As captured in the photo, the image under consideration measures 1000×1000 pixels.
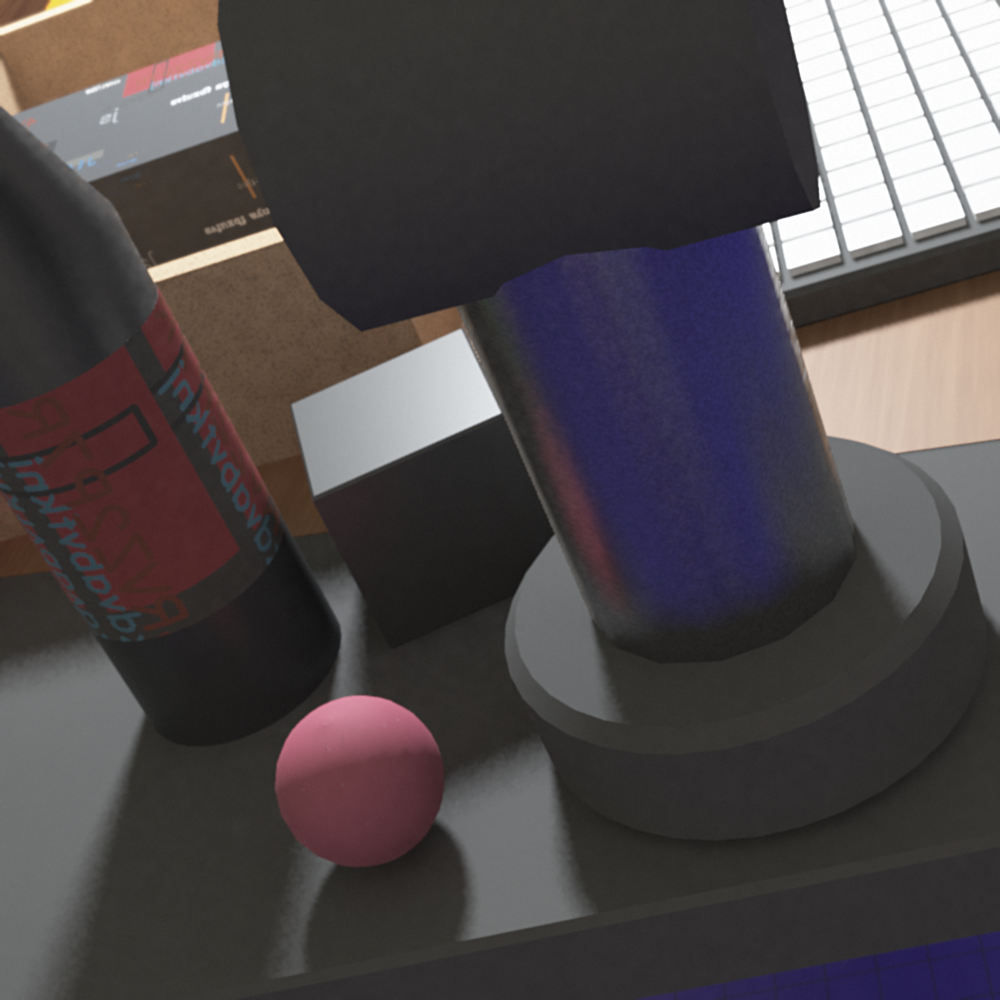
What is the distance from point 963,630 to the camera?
0.365 meters

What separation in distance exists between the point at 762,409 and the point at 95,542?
0.177 m

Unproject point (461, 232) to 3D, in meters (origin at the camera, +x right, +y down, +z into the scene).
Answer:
(-0.007, -0.047, 0.298)

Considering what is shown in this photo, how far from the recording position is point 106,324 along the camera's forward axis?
1.308 feet

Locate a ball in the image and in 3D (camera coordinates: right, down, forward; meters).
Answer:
[360, 781], at (-0.031, 0.063, 0.378)

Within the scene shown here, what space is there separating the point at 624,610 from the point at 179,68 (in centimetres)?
39.9

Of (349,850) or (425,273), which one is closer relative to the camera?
(425,273)

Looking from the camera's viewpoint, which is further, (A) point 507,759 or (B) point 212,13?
(B) point 212,13

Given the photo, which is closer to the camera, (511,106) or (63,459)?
(511,106)

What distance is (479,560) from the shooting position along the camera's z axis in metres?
0.457

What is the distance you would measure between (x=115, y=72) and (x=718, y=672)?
63.4cm

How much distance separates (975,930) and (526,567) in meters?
0.156

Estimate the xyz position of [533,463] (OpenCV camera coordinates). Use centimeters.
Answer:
(0.7, -0.8, 35.2)

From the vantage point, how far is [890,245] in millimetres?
513

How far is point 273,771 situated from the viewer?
443mm

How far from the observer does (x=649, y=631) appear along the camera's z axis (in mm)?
363

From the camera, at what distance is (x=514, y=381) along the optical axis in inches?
13.18

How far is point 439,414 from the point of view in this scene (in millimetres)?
447
